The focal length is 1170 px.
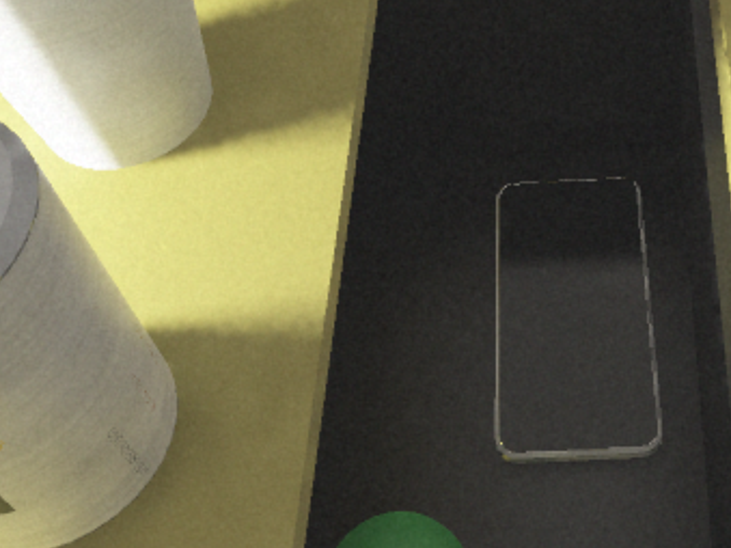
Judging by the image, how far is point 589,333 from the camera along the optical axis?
1.743 ft

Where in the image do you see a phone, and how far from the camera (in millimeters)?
(574, 324), 535 millimeters

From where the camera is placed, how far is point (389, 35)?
21.48 inches

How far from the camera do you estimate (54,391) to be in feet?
0.983

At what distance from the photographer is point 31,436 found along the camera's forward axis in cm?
30.3

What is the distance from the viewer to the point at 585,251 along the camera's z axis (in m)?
0.557
